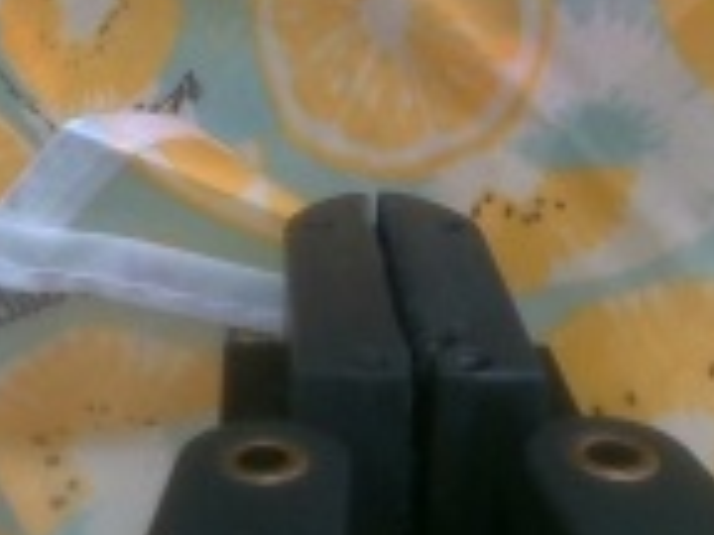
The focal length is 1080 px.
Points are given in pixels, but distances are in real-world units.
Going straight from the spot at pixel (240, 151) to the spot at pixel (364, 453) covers 11.3 cm.
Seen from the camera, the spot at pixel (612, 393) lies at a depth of 14.2 cm.
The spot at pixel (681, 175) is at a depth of 15.2 cm.
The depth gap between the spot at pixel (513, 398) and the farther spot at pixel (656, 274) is 6.7 cm.
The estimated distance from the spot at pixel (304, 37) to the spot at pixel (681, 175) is 6.7 cm.
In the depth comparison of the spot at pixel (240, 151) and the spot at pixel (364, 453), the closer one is the spot at pixel (364, 453).
